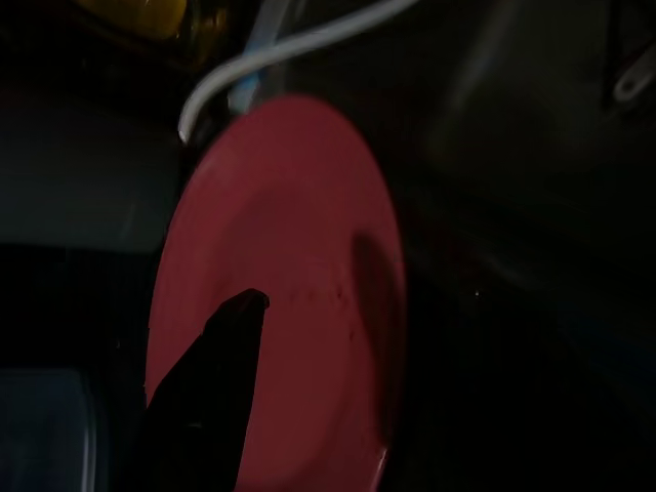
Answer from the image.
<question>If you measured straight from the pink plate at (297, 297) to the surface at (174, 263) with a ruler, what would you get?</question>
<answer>About 11.6 cm.</answer>
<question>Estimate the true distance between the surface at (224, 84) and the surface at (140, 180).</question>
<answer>About 9.7 cm.</answer>
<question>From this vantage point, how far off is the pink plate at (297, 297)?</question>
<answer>About 18.3 cm.</answer>
